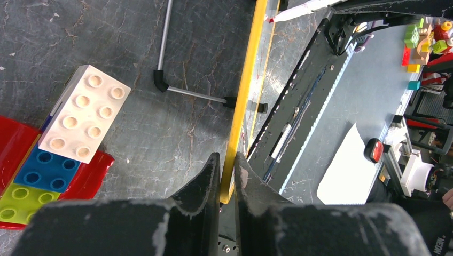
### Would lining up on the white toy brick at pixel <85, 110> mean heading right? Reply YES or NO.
NO

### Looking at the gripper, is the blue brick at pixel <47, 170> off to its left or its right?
left

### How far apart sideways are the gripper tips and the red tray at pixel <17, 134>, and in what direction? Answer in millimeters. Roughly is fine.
left: 163 mm

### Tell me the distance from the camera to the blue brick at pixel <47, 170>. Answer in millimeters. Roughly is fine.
166 mm

